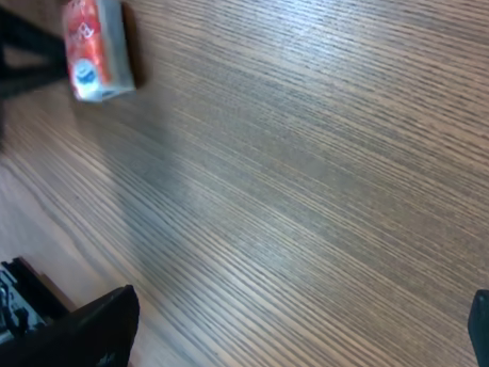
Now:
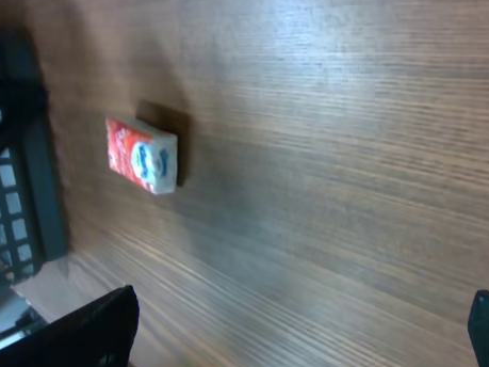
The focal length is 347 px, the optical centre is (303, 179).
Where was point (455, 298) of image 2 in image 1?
[412, 266]
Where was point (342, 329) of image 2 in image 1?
[291, 279]
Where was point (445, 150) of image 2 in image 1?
[443, 117]
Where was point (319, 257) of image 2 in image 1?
[283, 204]
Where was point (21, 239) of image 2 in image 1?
out of view
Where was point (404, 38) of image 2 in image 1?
out of view
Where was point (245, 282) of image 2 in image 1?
[197, 217]
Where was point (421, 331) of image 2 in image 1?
[370, 293]
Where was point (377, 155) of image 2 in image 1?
[371, 107]
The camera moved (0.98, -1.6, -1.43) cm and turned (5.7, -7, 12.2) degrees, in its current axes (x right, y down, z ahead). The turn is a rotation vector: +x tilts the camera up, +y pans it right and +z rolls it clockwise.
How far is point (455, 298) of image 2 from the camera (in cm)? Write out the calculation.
Match in image 1: (412, 266)
Lens distortion: small
Without the rotation = (412, 266) rotated by (-5.7, 7, -12.2) degrees = (486, 277)
Shift in x = 486 − 455 = 31 px
Pixels from centre = 486 − 303 = 183 px
Depth = (focal length × move right − pixels from centre × move ahead) / shift = (347 × 0.98 − 183 × (-1.43)) / 31 = (340.06 − (-261.69)) / 31 = 601.75 / 31 = 19.4 cm
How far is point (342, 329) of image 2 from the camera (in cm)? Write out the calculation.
Match in image 1: (291, 279)
Lens distortion: small
Without the rotation = (291, 279) rotated by (-5.7, 7, -12.2) degrees = (360, 314)
Shift in x = 360 − 342 = 18 px
Pixels from centre = 360 − 303 = 57 px
Depth = (focal length × move right − pixels from centre × move ahead) / shift = (347 × 0.98 − 57 × (-1.43)) / 18 = (340.06 − (-81.51)) / 18 = 421.57 / 18 = 23.4 cm
